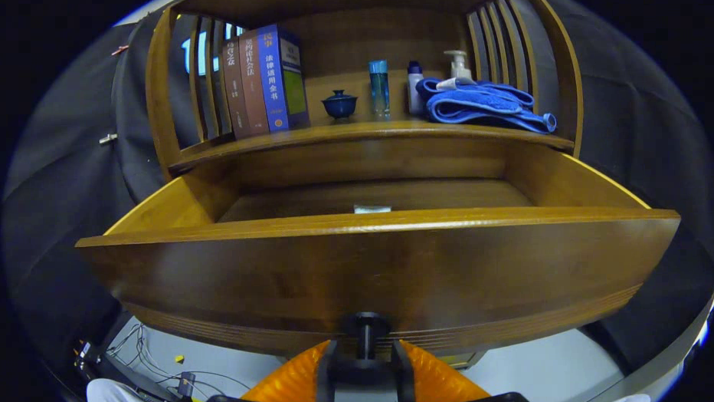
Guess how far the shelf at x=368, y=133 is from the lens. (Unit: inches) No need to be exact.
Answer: It's roughly 10 in from the lens.
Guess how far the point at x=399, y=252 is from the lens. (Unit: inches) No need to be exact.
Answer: It's roughly 4 in from the lens.
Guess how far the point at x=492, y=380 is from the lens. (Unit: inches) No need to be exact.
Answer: It's roughly 19 in from the lens.
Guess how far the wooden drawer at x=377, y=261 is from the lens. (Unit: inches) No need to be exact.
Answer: It's roughly 4 in from the lens.
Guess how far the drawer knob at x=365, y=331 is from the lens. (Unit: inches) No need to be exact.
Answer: It's roughly 4 in from the lens.
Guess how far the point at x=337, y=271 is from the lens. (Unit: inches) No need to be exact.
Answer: It's roughly 4 in from the lens.
